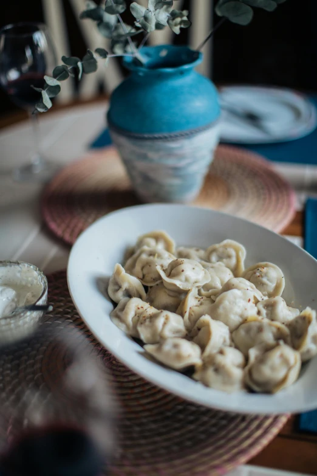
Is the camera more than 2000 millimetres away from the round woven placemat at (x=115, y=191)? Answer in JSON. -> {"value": false}
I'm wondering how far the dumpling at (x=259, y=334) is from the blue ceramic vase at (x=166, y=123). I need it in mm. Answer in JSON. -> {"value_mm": 350}
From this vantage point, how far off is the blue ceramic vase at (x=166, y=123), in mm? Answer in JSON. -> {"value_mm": 958}
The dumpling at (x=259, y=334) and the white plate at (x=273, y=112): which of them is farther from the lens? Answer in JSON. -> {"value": "white plate"}
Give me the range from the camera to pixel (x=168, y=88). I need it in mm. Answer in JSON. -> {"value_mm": 958}
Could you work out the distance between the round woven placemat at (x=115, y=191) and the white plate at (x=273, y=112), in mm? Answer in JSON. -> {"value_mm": 359}
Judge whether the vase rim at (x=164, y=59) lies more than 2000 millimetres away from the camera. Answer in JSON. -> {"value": false}
